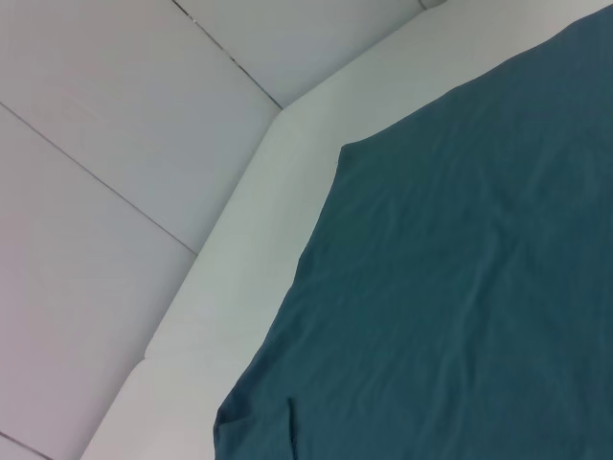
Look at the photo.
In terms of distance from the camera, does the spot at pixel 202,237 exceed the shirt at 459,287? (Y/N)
Y
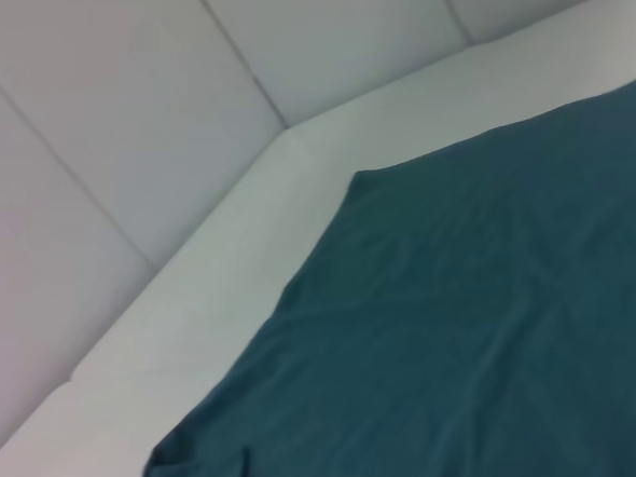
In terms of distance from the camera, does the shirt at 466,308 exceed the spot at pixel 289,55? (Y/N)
N
